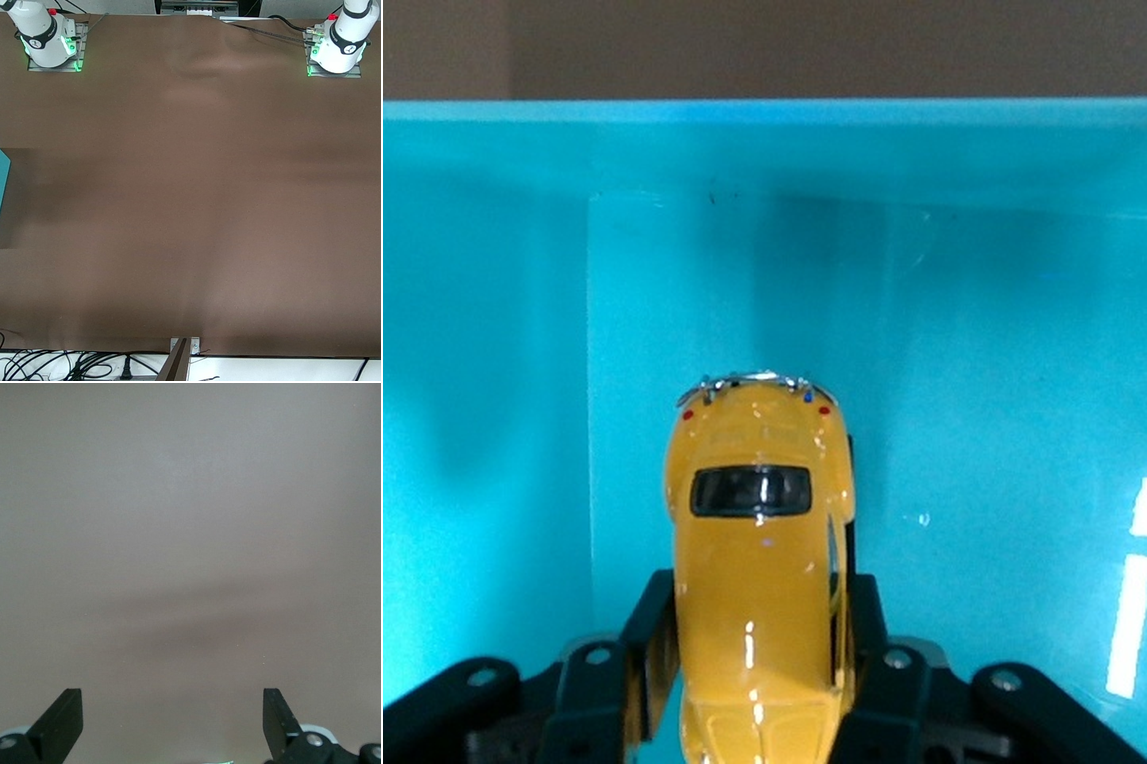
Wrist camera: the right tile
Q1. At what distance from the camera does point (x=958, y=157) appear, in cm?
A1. approx. 12.6 centimeters

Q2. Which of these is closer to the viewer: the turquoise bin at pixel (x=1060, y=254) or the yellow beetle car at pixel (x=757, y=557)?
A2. the yellow beetle car

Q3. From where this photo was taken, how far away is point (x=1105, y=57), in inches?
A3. approx. 6.6 inches

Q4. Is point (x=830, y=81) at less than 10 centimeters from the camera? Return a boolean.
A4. false

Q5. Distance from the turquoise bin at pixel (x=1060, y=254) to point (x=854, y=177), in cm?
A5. approx. 7.0 centimeters

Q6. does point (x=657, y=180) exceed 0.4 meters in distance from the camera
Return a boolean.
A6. false

